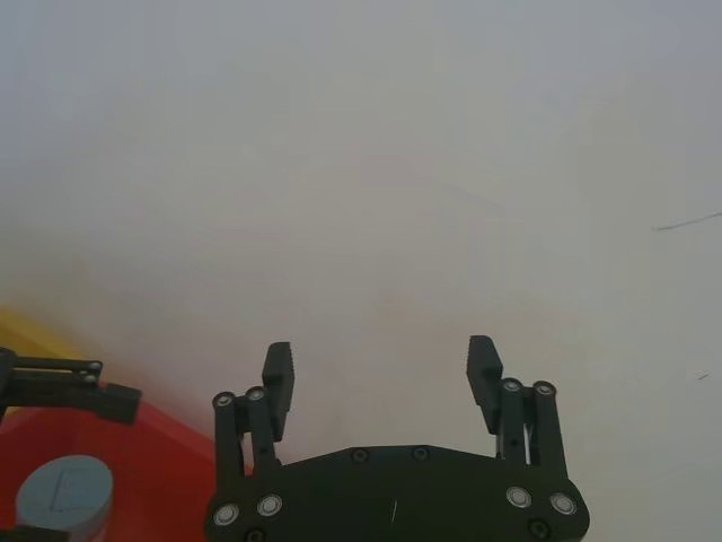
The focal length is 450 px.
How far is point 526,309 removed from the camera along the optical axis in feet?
0.855

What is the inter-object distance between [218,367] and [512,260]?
0.251 m

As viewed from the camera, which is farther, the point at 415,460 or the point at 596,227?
the point at 596,227

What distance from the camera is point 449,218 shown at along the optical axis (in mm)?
263

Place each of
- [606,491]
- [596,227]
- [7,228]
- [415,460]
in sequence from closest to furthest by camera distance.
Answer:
1. [415,460]
2. [596,227]
3. [606,491]
4. [7,228]

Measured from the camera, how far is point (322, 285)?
30.7 cm

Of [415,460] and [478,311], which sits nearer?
[415,460]

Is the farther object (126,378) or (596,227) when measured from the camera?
(126,378)

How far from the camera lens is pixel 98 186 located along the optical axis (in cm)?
35.3

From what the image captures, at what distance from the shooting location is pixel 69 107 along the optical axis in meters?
0.337

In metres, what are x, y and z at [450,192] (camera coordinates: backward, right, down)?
(-0.259, 0.051, -0.046)

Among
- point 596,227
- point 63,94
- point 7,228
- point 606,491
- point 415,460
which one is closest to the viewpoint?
point 415,460

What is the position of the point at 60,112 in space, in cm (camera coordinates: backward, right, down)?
(-34.1, -23.5, -12.3)

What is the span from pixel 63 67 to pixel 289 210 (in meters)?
0.208

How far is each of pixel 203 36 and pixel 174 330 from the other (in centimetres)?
22.7

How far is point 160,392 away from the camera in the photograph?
0.398 metres

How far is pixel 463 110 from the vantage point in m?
0.244

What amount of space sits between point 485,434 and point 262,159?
0.778ft

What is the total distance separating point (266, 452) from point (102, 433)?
0.303 metres

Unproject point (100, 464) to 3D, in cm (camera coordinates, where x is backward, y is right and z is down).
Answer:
(-28.5, -17.0, 12.6)

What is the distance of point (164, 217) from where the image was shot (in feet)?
1.114

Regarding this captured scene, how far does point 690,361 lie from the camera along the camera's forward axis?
0.237 meters

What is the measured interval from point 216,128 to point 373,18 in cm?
12.7
